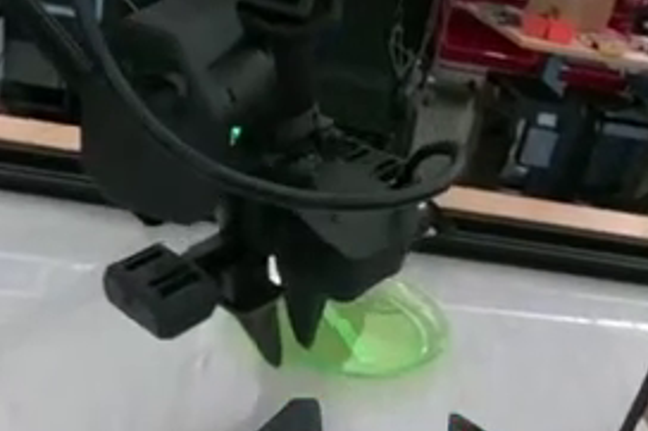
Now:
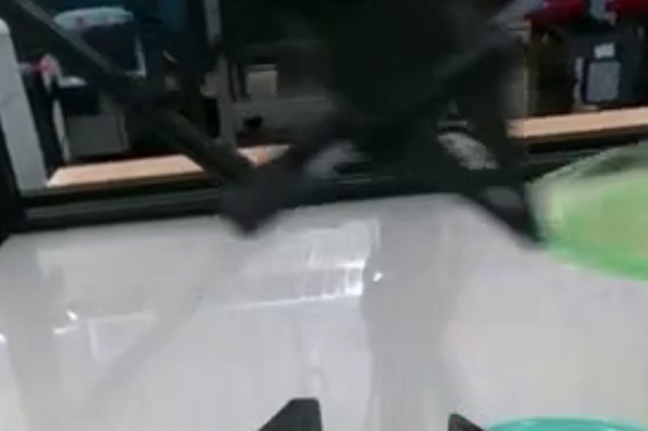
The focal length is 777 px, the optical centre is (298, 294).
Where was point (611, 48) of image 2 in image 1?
[553, 119]
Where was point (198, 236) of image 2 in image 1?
[108, 227]
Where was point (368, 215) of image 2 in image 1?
hidden
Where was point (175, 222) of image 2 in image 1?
[92, 208]
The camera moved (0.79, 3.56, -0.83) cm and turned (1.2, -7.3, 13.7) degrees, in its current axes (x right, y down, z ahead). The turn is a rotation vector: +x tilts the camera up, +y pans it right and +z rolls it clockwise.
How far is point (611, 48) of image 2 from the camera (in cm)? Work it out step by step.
Match in image 1: (553, 119)
Lens distortion: small
Corrected for the turn = (553, 119) rotated by (-1.2, 7.3, -13.7) degrees = (615, 58)
Disparity in y = 58 - 48 = 10 px
Pixels from centre = 58 - 294 = -236 px
Depth = (focal length · move down - pixels from centre · move ahead) / disparity = (777 · 3.56 - (-236) · (-0.83)) / 10 = (2766.12 - 195.88) / 10 = 2570.24 / 10 = 257.0 cm
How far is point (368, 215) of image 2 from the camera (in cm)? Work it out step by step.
Match in image 1: hidden, so can't triangulate
Depth by eye ≈ 61.7 cm
